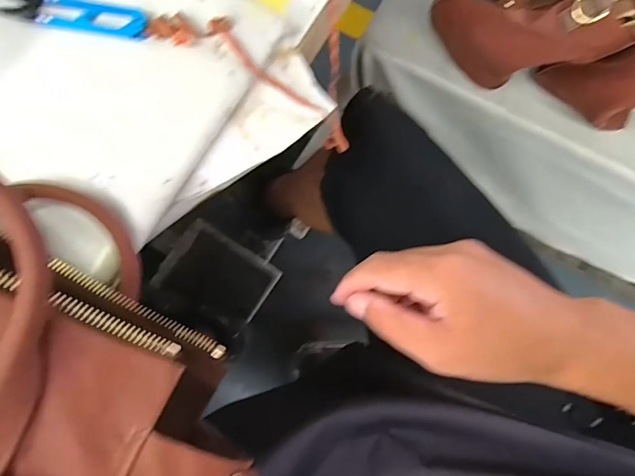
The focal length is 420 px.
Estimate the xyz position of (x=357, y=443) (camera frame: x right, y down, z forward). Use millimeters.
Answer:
(33, 170, 348)

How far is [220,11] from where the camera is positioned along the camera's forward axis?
0.853ft

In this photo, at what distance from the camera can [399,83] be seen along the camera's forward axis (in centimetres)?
53.9

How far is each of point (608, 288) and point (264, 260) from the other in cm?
72.8

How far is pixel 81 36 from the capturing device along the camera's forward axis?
262 mm

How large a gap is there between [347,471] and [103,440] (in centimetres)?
22.0

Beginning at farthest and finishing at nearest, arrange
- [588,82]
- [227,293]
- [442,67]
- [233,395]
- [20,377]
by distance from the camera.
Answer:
[227,293] → [233,395] → [442,67] → [588,82] → [20,377]

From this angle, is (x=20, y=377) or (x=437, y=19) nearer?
(x=20, y=377)

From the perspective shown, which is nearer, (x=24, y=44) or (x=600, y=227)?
(x=24, y=44)

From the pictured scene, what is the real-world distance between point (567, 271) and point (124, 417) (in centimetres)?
95.5

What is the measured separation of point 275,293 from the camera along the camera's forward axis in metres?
0.955

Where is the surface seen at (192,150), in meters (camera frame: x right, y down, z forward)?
(-0.076, -0.053, 0.259)

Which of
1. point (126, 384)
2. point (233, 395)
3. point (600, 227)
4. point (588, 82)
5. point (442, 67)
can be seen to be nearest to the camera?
point (126, 384)

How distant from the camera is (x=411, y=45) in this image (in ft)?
1.713

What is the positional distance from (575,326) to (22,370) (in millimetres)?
264

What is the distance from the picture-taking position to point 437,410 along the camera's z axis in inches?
13.37

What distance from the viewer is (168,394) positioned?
0.194m

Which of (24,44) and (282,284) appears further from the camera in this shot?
(282,284)

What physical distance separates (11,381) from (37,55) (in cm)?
19.7

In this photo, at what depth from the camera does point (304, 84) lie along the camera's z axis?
0.294 meters

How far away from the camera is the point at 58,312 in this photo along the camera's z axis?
7.11 inches

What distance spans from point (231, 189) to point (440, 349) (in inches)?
28.20

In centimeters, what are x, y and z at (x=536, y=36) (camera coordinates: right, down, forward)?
(22.1, -20.3, 42.3)
